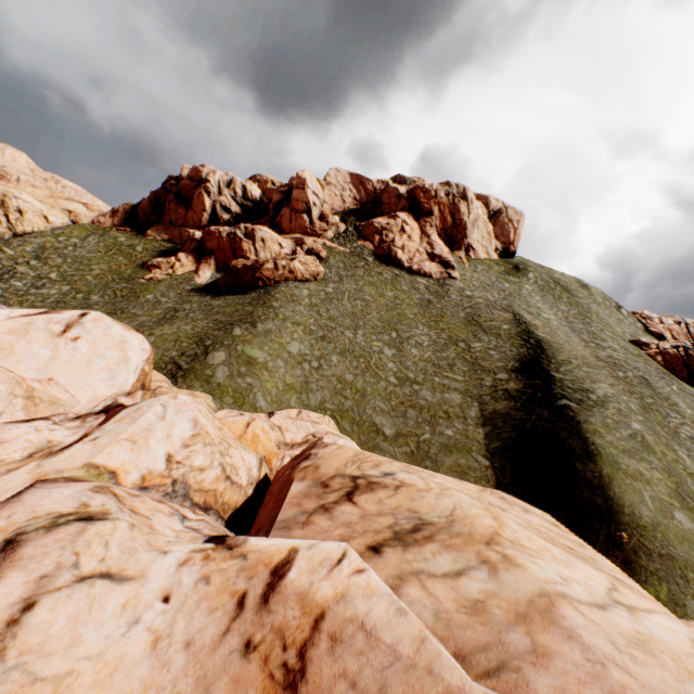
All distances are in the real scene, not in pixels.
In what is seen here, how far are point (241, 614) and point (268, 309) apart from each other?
2865cm

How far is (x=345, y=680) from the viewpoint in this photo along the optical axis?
3670 millimetres

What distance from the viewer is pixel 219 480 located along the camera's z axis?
8.94 m

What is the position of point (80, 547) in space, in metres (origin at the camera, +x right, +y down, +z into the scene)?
(-3.64, 2.74, 4.75)

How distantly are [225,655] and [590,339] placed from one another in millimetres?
53104

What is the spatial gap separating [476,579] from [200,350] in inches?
965

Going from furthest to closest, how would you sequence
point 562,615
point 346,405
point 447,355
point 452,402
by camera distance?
point 447,355
point 452,402
point 346,405
point 562,615

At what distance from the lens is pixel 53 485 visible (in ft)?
18.5

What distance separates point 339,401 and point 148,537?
21.0 meters

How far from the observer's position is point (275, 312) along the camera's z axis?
104 feet

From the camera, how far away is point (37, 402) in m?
8.40

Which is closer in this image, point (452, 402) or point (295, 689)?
point (295, 689)

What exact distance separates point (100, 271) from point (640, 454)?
5120 centimetres

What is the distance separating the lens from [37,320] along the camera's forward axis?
405 inches

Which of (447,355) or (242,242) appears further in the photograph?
(242,242)

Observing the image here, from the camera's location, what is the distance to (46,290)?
34.5 metres

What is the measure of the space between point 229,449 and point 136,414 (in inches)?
103

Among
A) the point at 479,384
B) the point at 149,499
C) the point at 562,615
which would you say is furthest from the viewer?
the point at 479,384

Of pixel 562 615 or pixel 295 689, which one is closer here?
pixel 295 689

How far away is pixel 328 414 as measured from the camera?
24.9m

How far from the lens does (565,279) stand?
6356cm

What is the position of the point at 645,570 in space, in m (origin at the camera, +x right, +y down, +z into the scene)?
(12.51, 9.38, 14.53)

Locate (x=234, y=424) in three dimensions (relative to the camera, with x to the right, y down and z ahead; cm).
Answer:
(-481, 332, 1487)
